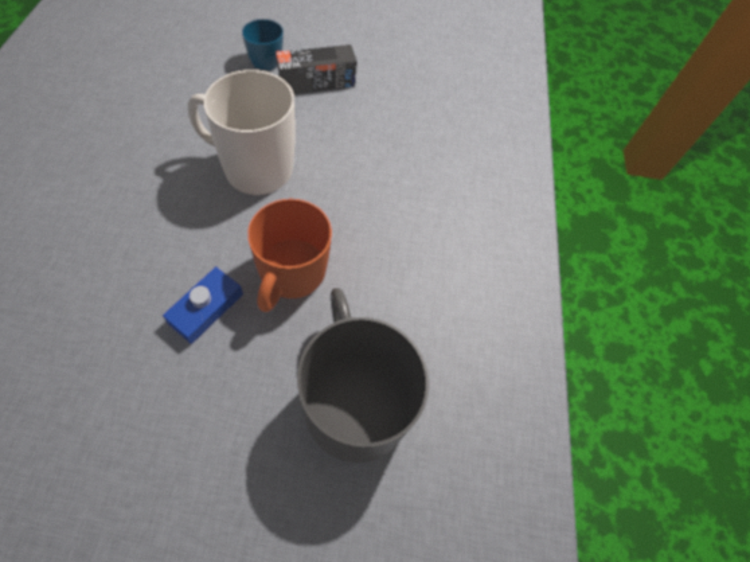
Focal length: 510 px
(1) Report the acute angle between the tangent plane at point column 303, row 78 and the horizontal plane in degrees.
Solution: Approx. 90 deg
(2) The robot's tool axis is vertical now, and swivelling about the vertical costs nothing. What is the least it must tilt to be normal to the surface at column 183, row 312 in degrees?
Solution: Approx. 0 deg
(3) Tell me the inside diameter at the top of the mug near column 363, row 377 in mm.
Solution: Approx. 90mm
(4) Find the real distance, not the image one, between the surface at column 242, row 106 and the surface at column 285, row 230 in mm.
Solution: Approx. 146mm
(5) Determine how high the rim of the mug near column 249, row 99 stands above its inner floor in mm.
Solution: Approx. 93mm
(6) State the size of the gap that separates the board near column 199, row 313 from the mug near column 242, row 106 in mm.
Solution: Approx. 99mm
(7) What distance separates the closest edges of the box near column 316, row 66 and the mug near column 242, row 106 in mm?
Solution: Approx. 78mm
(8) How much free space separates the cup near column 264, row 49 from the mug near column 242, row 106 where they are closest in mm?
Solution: Approx. 112mm
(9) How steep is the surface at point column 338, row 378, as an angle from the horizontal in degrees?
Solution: Approx. 0 deg
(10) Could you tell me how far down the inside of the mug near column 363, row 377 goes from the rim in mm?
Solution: Approx. 72mm
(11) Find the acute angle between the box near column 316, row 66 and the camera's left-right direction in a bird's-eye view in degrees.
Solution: Approx. 14 deg
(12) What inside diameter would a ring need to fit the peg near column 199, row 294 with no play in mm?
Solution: Approx. 16mm
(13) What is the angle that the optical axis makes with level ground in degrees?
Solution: Approx. 61 deg
